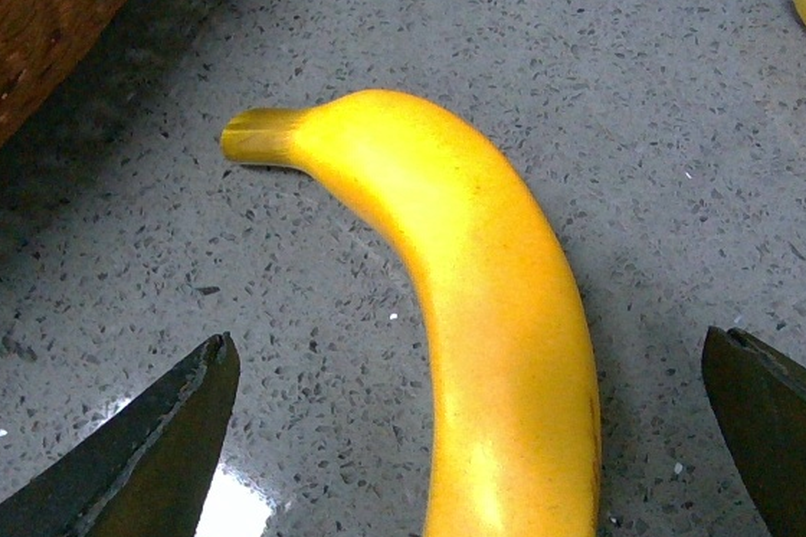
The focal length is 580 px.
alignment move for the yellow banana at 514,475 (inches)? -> 0.5 inches to the right; 0.9 inches down
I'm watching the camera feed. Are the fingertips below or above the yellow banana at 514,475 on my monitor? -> above
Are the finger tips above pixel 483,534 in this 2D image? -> yes
